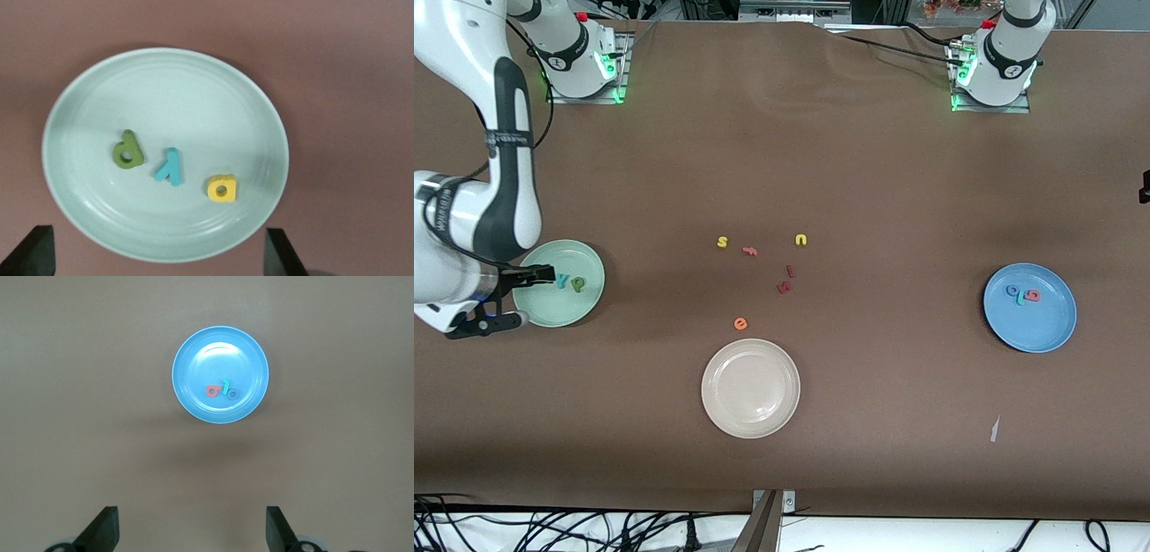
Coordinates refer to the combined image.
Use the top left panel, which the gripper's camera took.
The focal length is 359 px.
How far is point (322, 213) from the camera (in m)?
0.33
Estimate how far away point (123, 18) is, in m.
0.27
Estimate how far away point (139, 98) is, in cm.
28.9
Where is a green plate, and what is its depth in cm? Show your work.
Location: (165, 91)
Edge pixels: (42, 155), (288, 155)
Size in pixels = 288 − 42 = 246 px
True size ≈ 19.5 cm
Depth = focal length × true size ÷ size in pixels = 359 × 19.5 ÷ 246 = 28.5 cm
